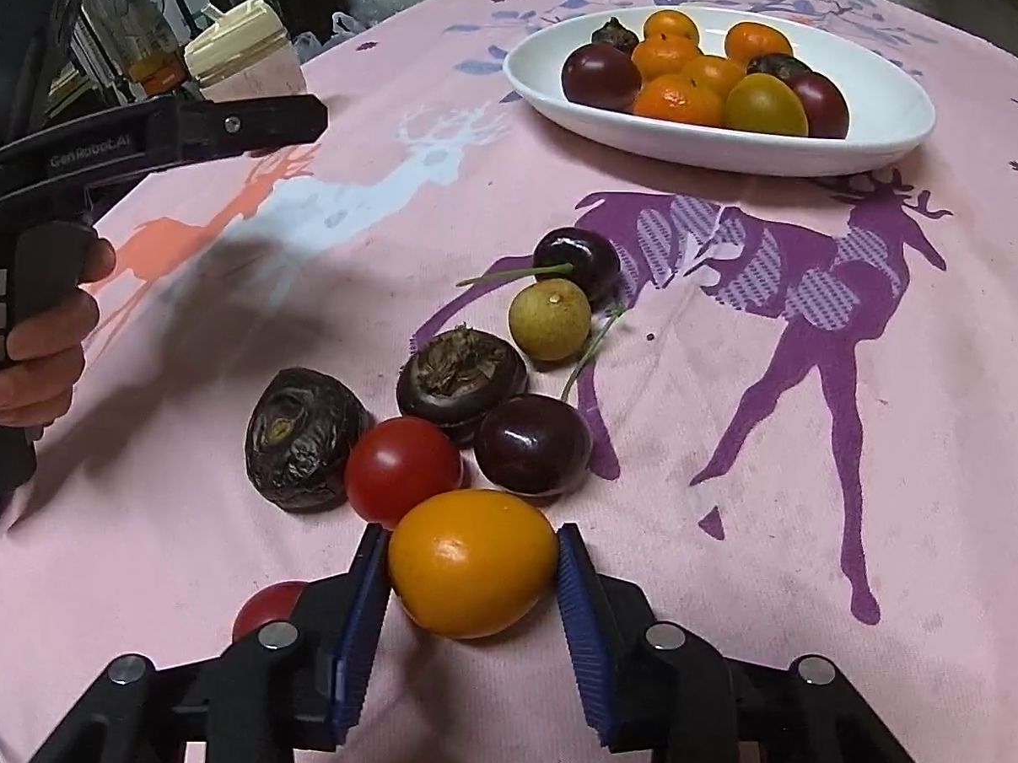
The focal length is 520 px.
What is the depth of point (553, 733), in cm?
10.1
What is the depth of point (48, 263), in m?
0.133
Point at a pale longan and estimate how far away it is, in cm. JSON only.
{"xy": [547, 320], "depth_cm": 15.0}
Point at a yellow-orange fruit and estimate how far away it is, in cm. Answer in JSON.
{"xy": [471, 561], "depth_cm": 10.4}
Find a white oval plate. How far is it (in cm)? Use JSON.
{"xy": [885, 146], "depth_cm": 14.0}
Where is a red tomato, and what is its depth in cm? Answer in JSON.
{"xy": [401, 470], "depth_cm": 12.7}
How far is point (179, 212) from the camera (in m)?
0.337
